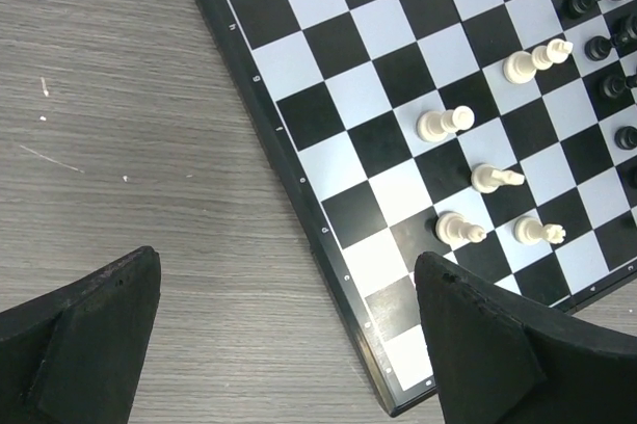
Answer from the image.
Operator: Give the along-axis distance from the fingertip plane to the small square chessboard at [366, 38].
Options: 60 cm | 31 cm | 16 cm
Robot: 16 cm
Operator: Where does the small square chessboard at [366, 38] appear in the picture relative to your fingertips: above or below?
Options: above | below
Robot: above
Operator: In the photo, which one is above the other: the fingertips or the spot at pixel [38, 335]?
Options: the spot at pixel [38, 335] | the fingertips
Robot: the fingertips
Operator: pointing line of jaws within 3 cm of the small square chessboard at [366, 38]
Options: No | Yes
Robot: No
